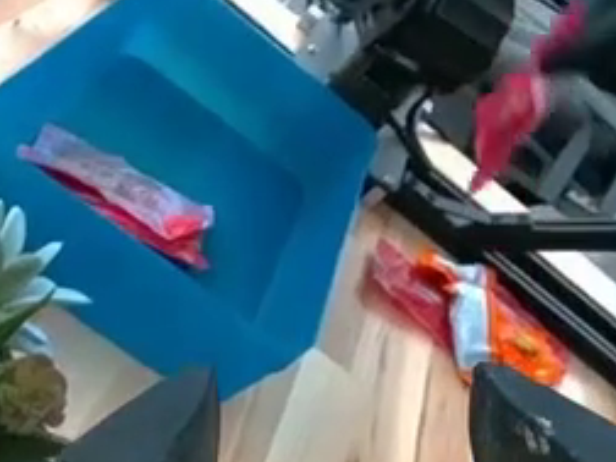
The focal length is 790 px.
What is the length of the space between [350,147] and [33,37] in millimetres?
225

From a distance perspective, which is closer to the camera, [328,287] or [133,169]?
[328,287]

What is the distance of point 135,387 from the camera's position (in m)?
0.379

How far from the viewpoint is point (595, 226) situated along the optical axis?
2.084ft

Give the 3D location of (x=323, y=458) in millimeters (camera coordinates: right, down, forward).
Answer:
(8, 123, 425)

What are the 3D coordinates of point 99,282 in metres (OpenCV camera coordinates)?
(-0.097, 0.024, 0.362)

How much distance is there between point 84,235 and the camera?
347 mm

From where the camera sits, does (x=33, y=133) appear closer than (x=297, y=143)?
Yes

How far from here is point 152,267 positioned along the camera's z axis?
0.348 metres

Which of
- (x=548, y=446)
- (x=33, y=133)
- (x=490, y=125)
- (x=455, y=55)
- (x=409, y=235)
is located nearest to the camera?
(x=548, y=446)

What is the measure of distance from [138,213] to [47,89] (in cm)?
8.3

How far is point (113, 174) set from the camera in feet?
1.438

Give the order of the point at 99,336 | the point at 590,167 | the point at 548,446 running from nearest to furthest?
the point at 548,446 < the point at 99,336 < the point at 590,167

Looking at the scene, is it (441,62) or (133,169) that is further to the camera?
(441,62)

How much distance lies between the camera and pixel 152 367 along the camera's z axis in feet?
1.278

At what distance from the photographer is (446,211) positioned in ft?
2.118

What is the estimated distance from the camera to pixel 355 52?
2.011ft

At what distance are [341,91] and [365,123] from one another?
0.054 m

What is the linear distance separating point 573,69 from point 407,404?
0.260 meters

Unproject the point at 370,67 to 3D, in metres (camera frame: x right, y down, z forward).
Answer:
(0.046, -0.121, 0.598)

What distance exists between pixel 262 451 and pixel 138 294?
0.356 feet

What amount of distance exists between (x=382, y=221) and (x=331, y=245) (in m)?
0.182

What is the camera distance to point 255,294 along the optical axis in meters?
0.476
